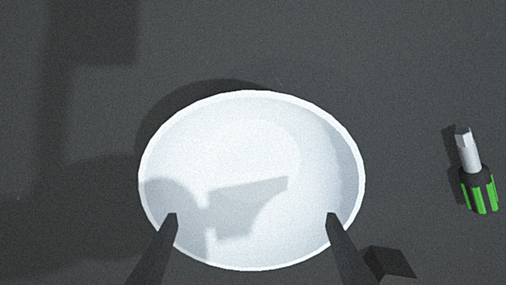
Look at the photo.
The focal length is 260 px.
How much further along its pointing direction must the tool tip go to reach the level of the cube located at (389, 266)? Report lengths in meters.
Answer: ~0.033 meters.
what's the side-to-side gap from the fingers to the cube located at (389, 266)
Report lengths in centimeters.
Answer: Right by 11.2 centimeters.
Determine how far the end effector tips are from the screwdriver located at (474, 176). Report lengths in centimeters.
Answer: ~15.5 centimeters.
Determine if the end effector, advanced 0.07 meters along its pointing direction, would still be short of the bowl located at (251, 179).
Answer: No.
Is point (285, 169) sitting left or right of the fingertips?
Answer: Right.
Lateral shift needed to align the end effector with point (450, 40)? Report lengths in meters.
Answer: Right by 0.114 meters.
